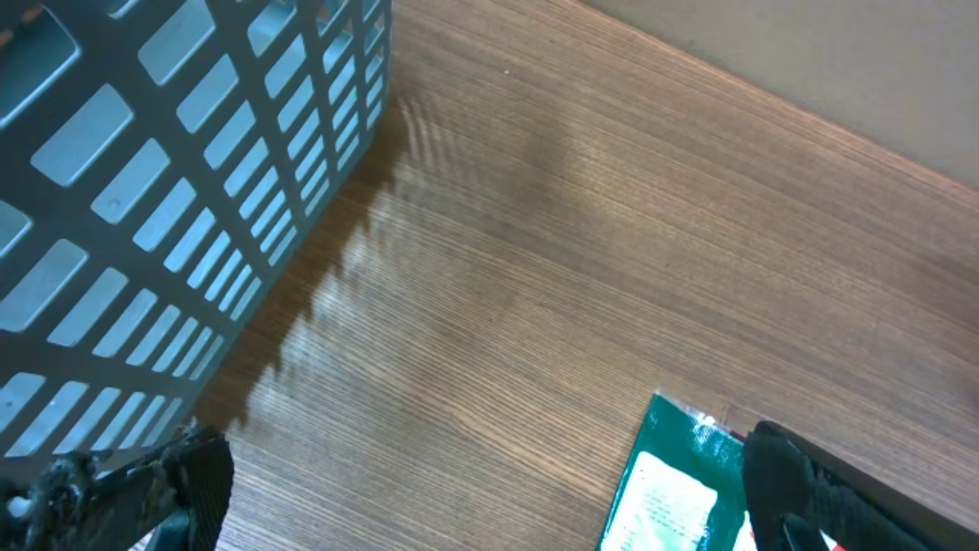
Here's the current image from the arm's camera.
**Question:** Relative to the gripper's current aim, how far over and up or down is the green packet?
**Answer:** Right 11.5 cm, down 18.6 cm.

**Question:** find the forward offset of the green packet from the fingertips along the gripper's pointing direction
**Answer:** 13.9 cm.

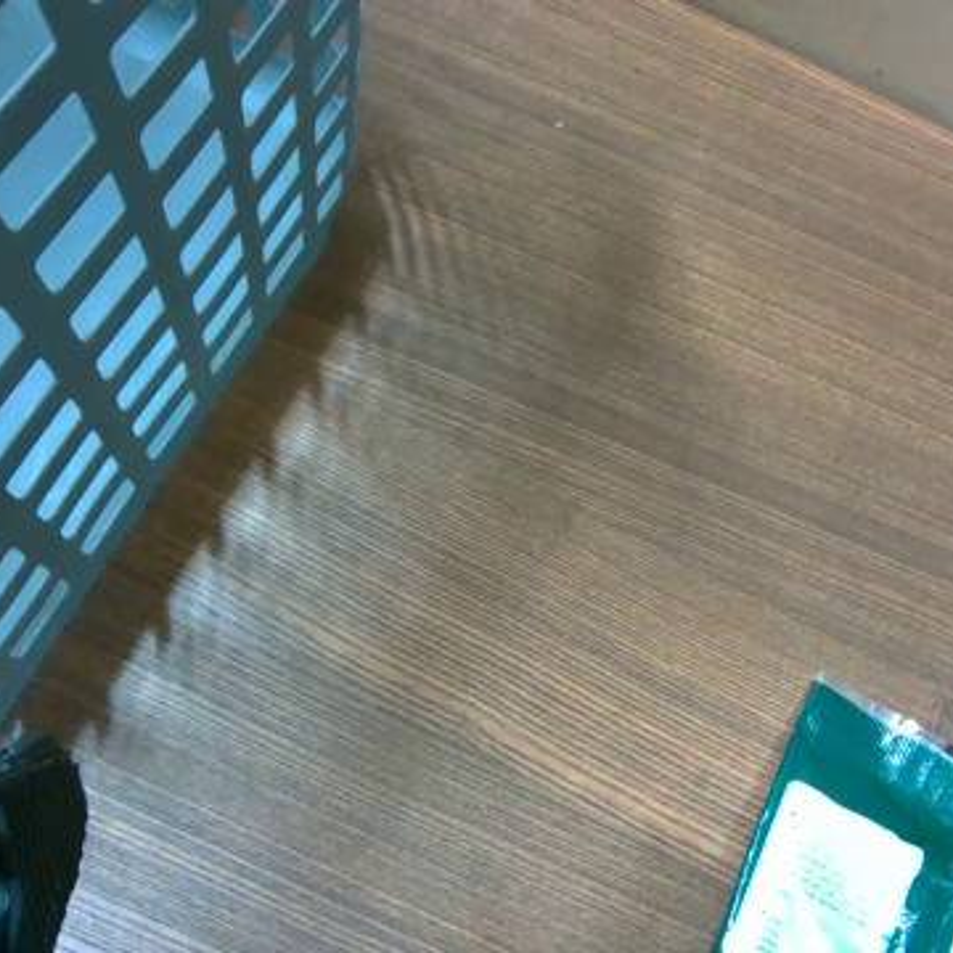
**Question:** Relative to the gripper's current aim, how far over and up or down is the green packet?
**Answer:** Right 11.4 cm, down 18.8 cm.

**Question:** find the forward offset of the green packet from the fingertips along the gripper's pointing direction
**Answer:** 13.6 cm.

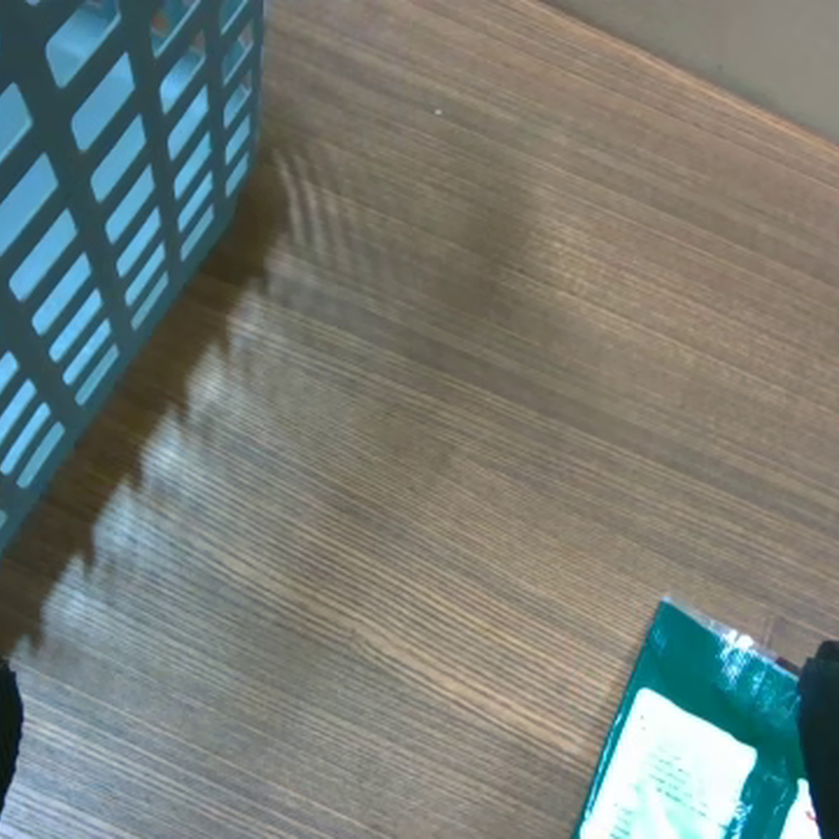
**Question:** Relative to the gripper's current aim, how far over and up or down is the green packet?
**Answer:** Right 11.5 cm, down 18.7 cm.

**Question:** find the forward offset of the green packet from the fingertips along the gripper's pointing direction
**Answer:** 13.9 cm.

